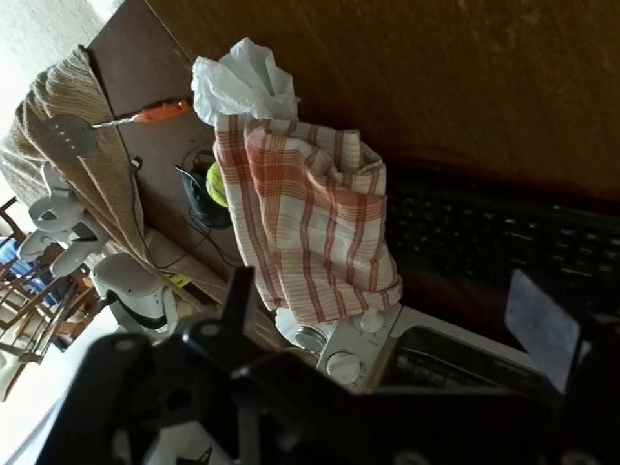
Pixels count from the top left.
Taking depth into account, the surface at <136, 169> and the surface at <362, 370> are 466 millimeters apart.
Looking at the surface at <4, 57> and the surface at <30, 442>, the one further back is the surface at <4, 57>.
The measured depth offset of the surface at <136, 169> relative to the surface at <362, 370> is 186 millimeters.
